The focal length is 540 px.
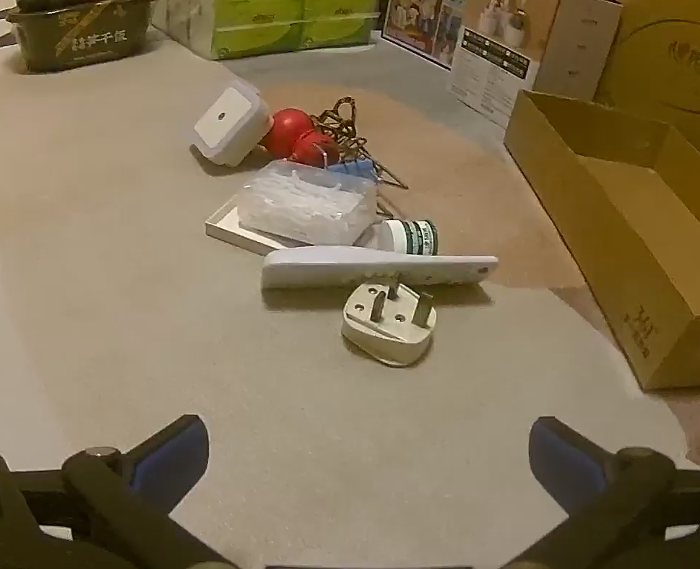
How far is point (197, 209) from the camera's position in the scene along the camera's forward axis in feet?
1.245

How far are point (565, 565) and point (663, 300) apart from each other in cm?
28.3

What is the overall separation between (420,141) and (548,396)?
30.9 centimetres

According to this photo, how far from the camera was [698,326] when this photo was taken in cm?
26.6

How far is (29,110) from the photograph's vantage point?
47.9 centimetres

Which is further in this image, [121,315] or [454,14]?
[454,14]

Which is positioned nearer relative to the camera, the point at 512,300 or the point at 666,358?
the point at 666,358

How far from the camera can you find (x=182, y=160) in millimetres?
429

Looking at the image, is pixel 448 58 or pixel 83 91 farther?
pixel 448 58

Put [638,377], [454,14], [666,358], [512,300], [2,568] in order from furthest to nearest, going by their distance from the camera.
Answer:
[454,14] → [512,300] → [638,377] → [666,358] → [2,568]

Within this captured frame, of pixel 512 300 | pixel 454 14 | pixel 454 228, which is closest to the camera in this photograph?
pixel 512 300

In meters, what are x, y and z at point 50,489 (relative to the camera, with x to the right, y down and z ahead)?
(-0.054, 0.036, 0.080)

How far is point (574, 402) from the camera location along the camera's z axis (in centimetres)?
29.2

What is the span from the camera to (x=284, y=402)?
0.878 ft

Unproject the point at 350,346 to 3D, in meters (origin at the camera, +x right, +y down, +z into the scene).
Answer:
(0.000, 0.035, 0.302)

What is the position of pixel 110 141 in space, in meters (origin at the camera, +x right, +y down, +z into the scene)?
(-0.217, -0.128, 0.441)

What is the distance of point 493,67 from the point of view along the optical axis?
1.857 ft

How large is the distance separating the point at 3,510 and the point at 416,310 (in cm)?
24.6

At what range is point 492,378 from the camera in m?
0.297

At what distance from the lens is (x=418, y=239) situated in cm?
34.7

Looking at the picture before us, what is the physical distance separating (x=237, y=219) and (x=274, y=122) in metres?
0.101

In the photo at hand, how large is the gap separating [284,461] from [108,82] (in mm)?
503

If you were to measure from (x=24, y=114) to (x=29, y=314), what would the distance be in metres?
0.310
